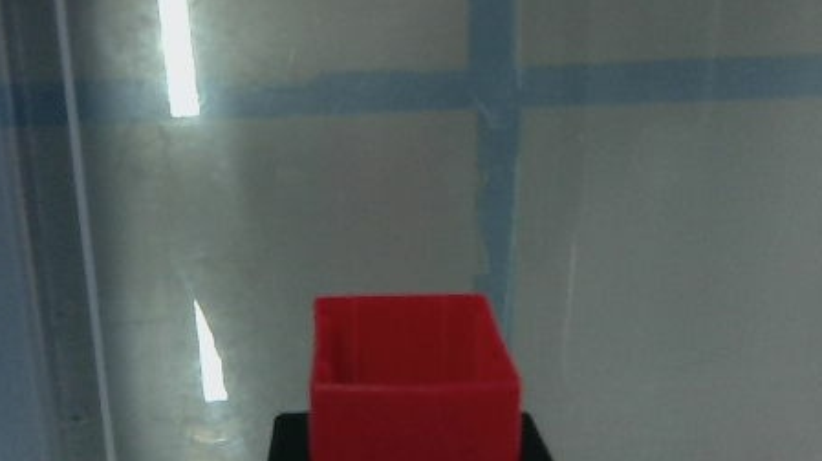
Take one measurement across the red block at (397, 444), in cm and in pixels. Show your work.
True size ≈ 2.8 cm
Edges: (310, 444), (519, 444)
Size in the image = 519 - 310 = 209 px
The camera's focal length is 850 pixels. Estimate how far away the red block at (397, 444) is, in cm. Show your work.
Depth = focal length × true size / size in the image = 850 × 2.8 / 209 = 11.4 cm
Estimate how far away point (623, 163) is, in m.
0.197
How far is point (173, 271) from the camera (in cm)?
20.2
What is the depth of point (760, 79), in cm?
19.2
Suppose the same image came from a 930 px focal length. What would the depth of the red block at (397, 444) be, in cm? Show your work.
Depth = focal length × true size / size in the image = 930 × 2.8 / 209 = 12.5 cm
